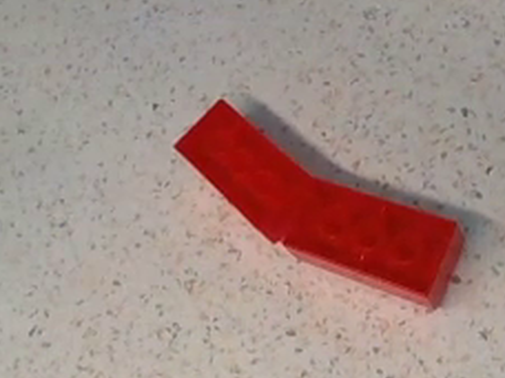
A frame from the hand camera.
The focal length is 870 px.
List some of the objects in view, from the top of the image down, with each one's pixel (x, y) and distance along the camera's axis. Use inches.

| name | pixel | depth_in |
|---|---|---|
| red toy brick | [258, 177] | 14.6 |
| red toy brick | [397, 248] | 13.2 |

